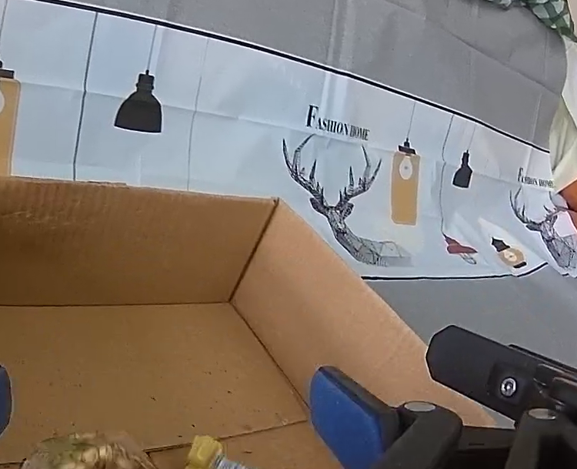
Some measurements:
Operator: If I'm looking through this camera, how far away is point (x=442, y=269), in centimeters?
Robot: The camera is 82.9 cm from point (x=442, y=269).
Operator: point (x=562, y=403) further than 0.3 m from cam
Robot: No
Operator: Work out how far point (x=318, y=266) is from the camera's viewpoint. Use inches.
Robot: It's roughly 16.5 in from the lens.
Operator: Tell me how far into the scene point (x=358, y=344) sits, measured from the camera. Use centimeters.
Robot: About 38.5 cm.
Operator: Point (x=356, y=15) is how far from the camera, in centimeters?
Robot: Roughly 76.2 cm.
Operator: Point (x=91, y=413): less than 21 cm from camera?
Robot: No
